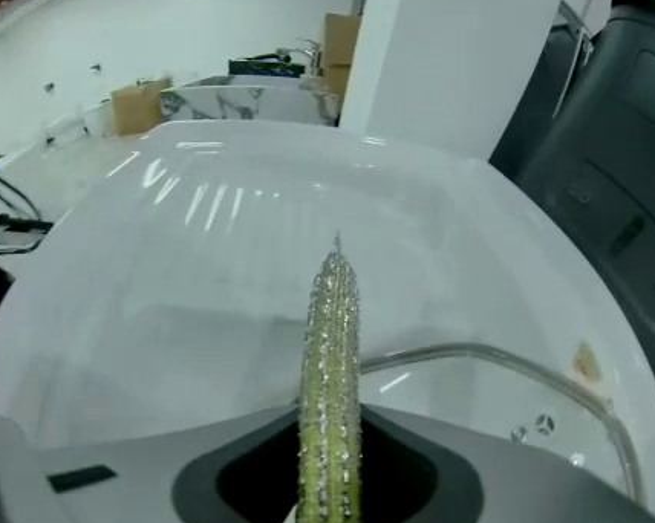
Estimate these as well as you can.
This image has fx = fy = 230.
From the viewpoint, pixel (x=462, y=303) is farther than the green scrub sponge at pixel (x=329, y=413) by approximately 140 mm.
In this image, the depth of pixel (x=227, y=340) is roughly 172 mm.
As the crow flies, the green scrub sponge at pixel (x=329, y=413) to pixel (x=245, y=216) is 212 mm.
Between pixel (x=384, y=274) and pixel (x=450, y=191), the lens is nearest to pixel (x=384, y=274).
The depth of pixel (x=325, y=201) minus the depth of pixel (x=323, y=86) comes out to -301 mm.
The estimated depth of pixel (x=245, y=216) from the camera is 235 mm.
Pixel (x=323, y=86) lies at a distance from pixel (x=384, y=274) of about 608 mm.
